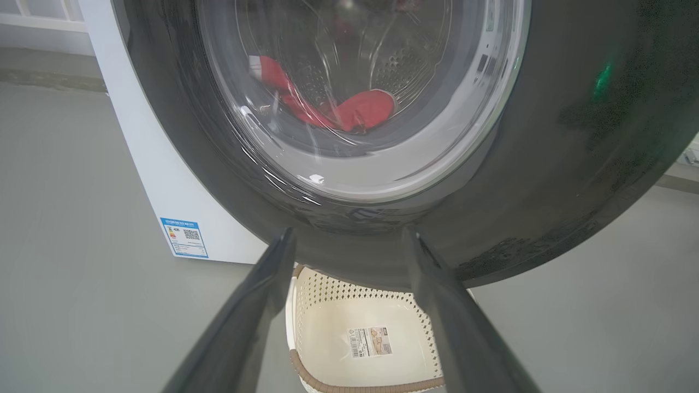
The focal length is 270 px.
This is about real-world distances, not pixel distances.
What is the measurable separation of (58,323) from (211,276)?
0.237 meters

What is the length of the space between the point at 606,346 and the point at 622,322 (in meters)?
0.139

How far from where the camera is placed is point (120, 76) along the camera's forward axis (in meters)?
0.309

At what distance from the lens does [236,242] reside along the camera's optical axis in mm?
504

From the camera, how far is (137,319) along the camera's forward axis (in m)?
0.439

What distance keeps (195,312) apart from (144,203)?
311 mm

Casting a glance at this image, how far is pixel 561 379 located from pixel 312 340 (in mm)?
539

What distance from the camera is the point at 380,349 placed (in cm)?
50.6

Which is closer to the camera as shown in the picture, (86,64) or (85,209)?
(85,209)

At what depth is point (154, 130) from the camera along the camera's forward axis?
0.354 meters

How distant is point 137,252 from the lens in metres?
0.522

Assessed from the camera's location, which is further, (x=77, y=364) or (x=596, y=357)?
(x=596, y=357)

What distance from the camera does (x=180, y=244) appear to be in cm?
50.1

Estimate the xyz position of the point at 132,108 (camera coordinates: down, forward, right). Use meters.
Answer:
(-0.132, 0.335, -0.282)

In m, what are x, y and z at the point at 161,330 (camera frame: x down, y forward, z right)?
(0.203, 0.436, -0.316)

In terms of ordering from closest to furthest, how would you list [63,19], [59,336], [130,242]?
1. [59,336]
2. [130,242]
3. [63,19]

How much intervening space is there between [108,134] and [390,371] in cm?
97.1

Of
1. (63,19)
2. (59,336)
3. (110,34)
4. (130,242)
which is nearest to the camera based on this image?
(110,34)

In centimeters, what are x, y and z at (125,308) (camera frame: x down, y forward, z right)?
(17.1, 44.5, -38.6)

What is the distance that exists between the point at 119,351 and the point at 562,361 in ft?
2.848

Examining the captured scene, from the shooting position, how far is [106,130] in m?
0.755

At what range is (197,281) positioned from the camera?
0.511 m
